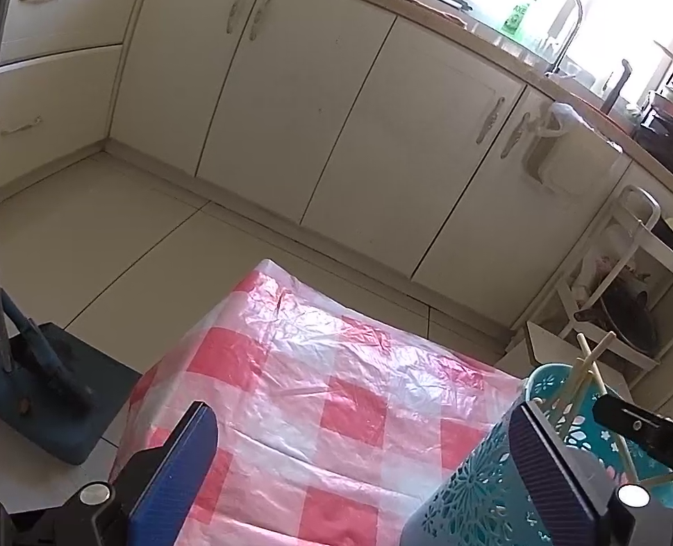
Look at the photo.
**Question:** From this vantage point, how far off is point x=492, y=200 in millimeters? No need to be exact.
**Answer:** Approx. 1116mm.

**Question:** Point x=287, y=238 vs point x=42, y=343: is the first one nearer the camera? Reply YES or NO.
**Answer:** NO.

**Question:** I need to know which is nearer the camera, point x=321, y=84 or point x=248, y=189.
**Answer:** Point x=321, y=84.

